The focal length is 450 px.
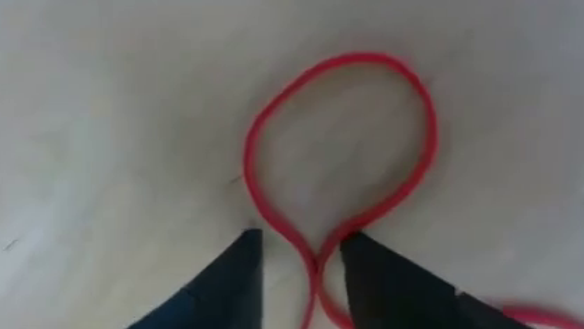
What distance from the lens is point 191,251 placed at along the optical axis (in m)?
0.09

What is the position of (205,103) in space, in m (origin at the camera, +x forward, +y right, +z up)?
(0.080, -0.015, 0.011)

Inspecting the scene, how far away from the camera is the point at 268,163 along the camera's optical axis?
8.4 centimetres

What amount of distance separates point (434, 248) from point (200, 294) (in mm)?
46

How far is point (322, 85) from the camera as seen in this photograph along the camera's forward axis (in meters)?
0.08

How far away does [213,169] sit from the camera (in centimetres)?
8.5

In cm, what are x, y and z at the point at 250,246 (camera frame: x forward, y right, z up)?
(9.1, -0.9, -1.7)

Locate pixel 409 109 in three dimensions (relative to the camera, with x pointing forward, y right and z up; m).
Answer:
(0.078, 0.019, 0.009)

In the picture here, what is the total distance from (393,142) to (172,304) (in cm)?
4.6

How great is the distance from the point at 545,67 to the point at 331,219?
0.143 feet

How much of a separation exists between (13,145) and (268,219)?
0.168 feet

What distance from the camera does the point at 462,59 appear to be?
7.4 centimetres

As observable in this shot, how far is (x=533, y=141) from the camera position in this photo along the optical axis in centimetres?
7.9

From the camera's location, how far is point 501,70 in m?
0.07

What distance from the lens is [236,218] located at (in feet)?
0.29

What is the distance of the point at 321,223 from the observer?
0.292ft

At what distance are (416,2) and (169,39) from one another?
4.0 centimetres

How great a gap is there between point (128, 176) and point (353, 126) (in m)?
0.04
